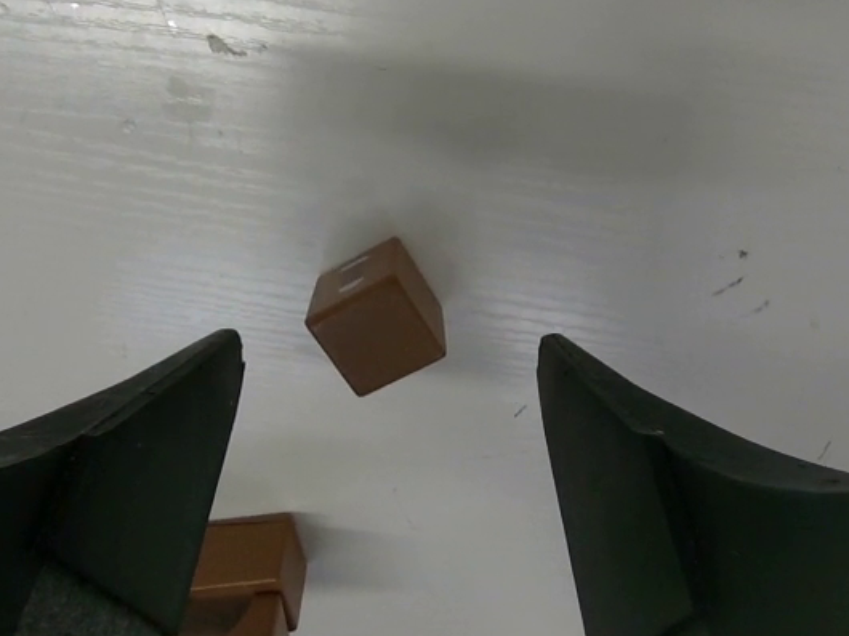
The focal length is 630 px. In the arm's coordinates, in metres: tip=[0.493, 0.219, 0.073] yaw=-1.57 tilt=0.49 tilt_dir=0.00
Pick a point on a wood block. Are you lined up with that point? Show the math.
Wood block: at (374, 318)
Spot straight below the gripper: (390, 303)
Gap right in the picture ≈ -0.005 m
Gap up in the picture ≈ -0.004 m
Picture right, in the arm's axes = (cos(yaw), sin(yaw)) = (cos(-1.57), sin(-1.57)) = (0.001, -1.000)
Picture up, in the arm's axes = (-sin(yaw), cos(yaw)) = (1.000, 0.001)
Move = gap right * picture right + gap up * picture up = -0.005 * (0.001, -1.000) + (-0.004) * (1.000, 0.001) = (-0.004, 0.005) m
Goal = tip + move = (0.493, 0.219) + (-0.004, 0.005) = (0.489, 0.224) m
Length of the move = sqrt((-0.004)^2 + 0.005^2) = 0.006 m
Lined up (within 0.02 m)? 0.006 < 0.02, so yes
